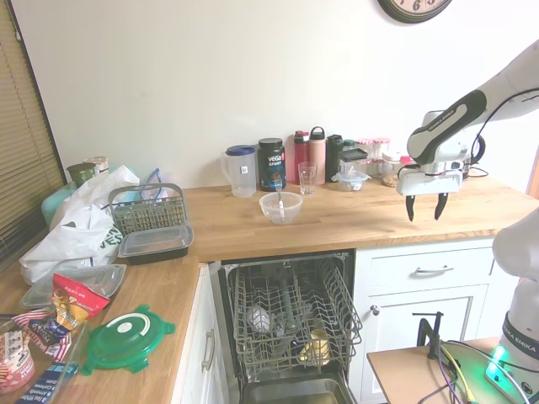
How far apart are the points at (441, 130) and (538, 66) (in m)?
0.222
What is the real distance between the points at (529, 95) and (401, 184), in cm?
41.8
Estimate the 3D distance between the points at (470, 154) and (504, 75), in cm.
25.1
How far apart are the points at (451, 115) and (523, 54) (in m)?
0.169
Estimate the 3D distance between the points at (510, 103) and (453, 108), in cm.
11.2
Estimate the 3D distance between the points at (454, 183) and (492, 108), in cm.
37.5
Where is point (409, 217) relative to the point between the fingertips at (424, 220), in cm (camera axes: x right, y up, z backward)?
-5.0, 0.9, 0.7
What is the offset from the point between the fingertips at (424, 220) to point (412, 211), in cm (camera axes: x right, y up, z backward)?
-5.0, 2.8, 2.7
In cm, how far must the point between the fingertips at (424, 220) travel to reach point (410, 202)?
9.3
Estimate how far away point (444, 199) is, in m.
1.059
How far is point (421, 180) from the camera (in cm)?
102.5
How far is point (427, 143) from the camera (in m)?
0.848
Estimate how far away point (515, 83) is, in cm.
65.5
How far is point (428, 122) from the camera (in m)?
0.956
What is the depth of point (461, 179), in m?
1.026
